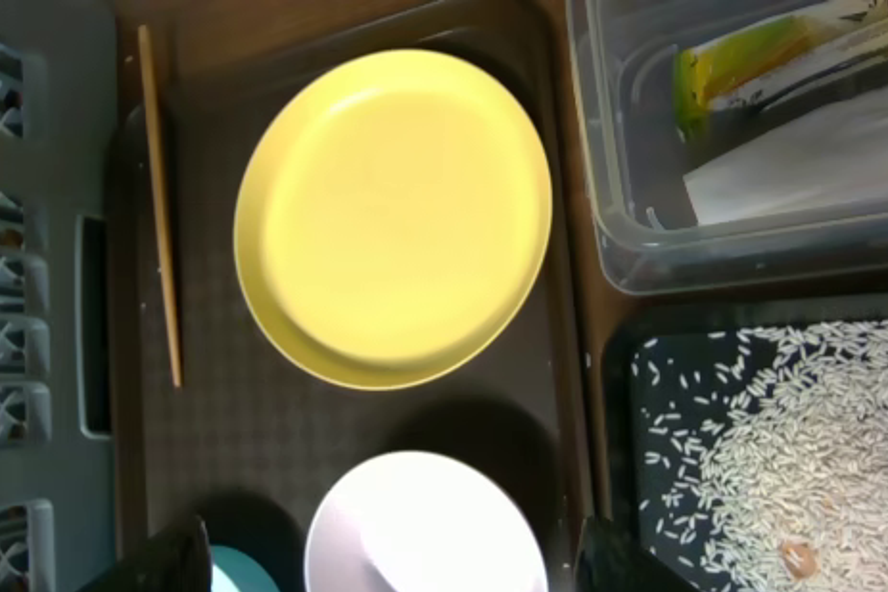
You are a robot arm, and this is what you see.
On the horizontal axis of the image, the gripper is positioned relative to the black tray at (240, 443) on the right.
to line up with the gripper, the white bowl at (426, 585) should go in the frame to the left.
The side of the image the black tray at (240, 443) must move toward to reach the yellow plate at (394, 219) is the right.
